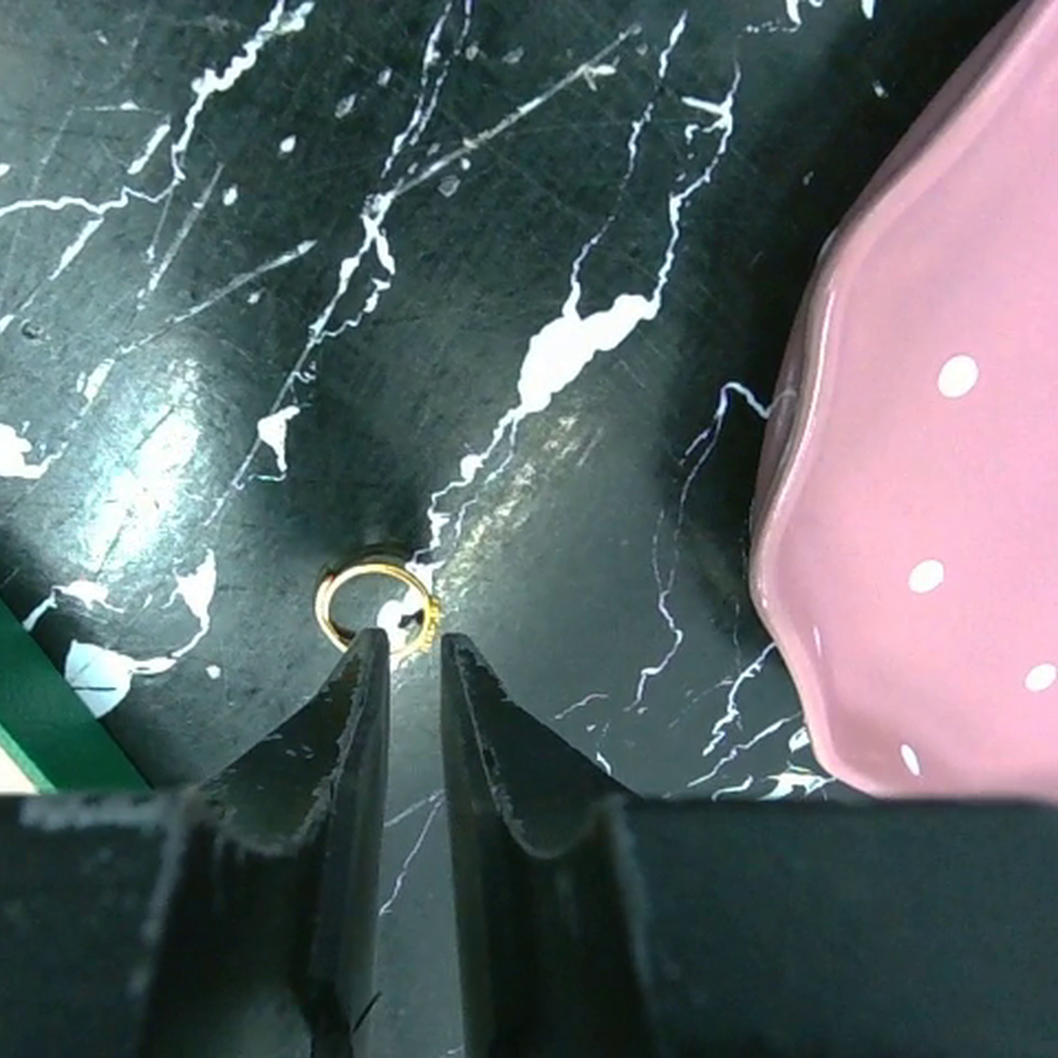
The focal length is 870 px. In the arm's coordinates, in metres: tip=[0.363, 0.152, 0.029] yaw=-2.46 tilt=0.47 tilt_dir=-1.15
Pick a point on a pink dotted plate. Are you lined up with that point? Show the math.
Pink dotted plate: at (935, 541)
Going straight down, the gripper lands at: (400, 596)
Gap right in the image ≈ 0.103 m
Gap up in the image ≈ 0.009 m
Image right, in the arm's axes = (cos(yaw), sin(yaw)) = (cos(-2.46), sin(-2.46)) = (-0.777, -0.630)
Image up, in the arm's axes = (-sin(yaw), cos(yaw)) = (0.630, -0.777)
Move = gap right * image right + gap up * image up = 0.103 * (-0.777, -0.630) + 0.009 * (0.630, -0.777) = (-0.074, -0.072) m
Target = tip + move = (0.363, 0.152) + (-0.074, -0.072) = (0.289, 0.080) m
Distance to move = sqrt((-0.074)^2 + (-0.072)^2) = 0.103 m
Lined up (within 0.02 m)? 0.103 >= 0.02, so no
